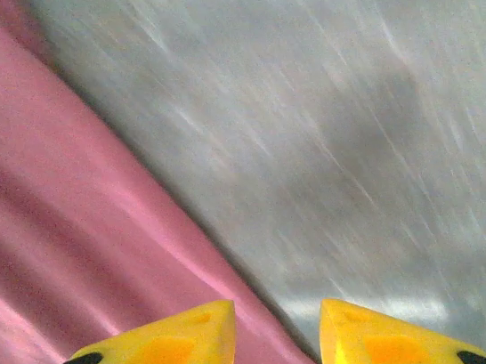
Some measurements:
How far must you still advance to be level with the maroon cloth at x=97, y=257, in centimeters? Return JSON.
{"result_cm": 5.4}
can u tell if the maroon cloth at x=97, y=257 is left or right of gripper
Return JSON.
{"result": "left"}
